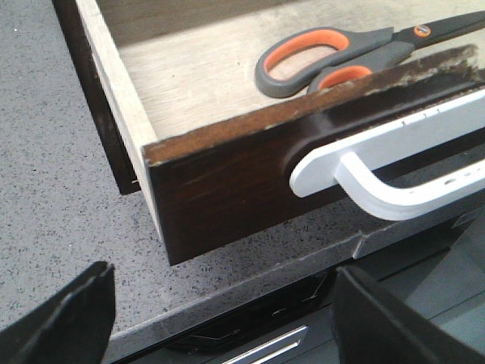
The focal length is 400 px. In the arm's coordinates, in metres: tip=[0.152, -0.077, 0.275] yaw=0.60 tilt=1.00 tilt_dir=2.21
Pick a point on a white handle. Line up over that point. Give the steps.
White handle: at (398, 202)
Where the gripper would land: below the image
Gap right in the image ≈ 0.063 m
Gap up in the image ≈ 0.039 m
Image right, in the arm's axes = (cos(yaw), sin(yaw)) = (cos(0.60), sin(0.60)) = (0.825, 0.565)
Image up, in the arm's axes = (-sin(yaw), cos(yaw)) = (-0.565, 0.825)
Move = gap right · image right + gap up · image up = 0.063 · (0.825, 0.565) + 0.039 · (-0.565, 0.825) = (0.030, 0.068) m
New position = tip + move = (0.152, -0.077) + (0.030, 0.068) = (0.182, -0.009) m
Distance to move = √(0.030² + 0.068²) = 0.074 m
Lined up to begin with (within 0.02 m)? 0.074 ≥ 0.02, so no
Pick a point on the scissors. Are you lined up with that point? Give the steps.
Scissors: at (322, 57)
Where the gripper would land: below the image
Gap right in the image ≈ 0.064 m
Gap up in the image ≈ 0.190 m
Image right, in the arm's axes = (cos(yaw), sin(yaw)) = (cos(0.60), sin(0.60)) = (0.825, 0.565)
Image up, in the arm's axes = (-sin(yaw), cos(yaw)) = (-0.565, 0.825)
Move = gap right · image right + gap up · image up = 0.064 · (0.825, 0.565) + 0.190 · (-0.565, 0.825) = (-0.055, 0.193) m
New position = tip + move = (0.152, -0.077) + (-0.055, 0.193) = (0.097, 0.116) m
Distance to move = √((-0.055)² + 0.193²) = 0.201 m
Lined up (within 0.02 m)? 0.201 ≥ 0.02, so no
